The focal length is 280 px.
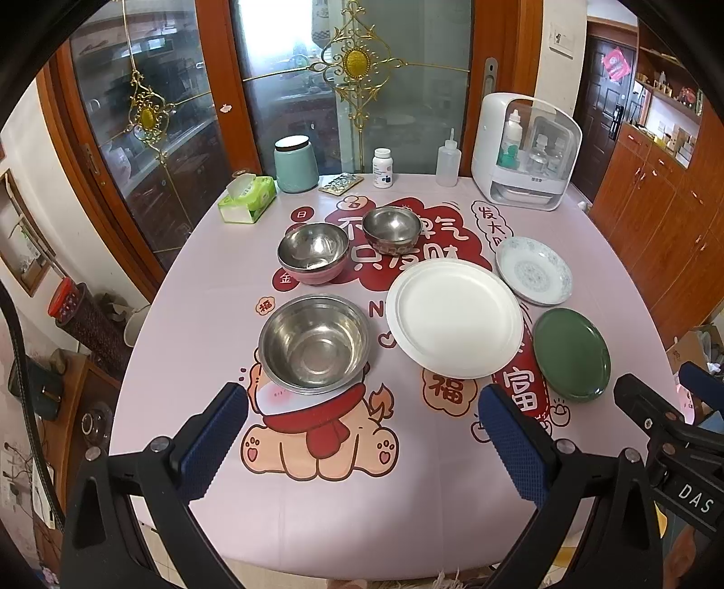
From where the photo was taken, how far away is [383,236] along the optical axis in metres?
0.516

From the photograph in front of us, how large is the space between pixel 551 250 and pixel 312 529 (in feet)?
2.141

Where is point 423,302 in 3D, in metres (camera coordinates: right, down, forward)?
(0.105, -0.008, 0.452)

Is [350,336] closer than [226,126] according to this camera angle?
Yes

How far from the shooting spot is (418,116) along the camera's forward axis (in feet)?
2.049

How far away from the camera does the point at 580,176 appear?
6.879 ft

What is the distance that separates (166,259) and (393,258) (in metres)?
1.132

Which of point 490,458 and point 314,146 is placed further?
point 314,146

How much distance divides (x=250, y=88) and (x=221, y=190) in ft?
1.304

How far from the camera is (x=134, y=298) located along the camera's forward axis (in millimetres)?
1162

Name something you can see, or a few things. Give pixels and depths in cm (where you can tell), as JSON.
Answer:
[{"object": "glass doors", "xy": [181, 113]}, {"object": "white pill bottle", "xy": [382, 168], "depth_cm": 62.8}, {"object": "green tissue pack", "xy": [248, 197], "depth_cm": 58.9}]

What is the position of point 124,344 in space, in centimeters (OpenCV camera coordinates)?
(-126.1, 19.6, 108.4)

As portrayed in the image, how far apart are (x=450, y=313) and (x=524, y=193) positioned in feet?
1.416

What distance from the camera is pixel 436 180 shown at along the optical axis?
2.274 feet

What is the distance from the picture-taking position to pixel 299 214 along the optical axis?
62.0 cm

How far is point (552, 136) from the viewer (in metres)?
0.475

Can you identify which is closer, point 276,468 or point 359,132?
point 276,468

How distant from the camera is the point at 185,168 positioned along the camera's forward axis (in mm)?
735
